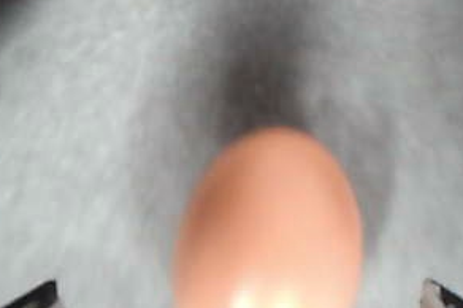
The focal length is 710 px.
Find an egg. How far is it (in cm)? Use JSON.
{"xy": [271, 259], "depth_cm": 15.0}
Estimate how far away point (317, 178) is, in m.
0.16
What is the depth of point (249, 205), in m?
0.15
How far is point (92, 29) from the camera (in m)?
0.19
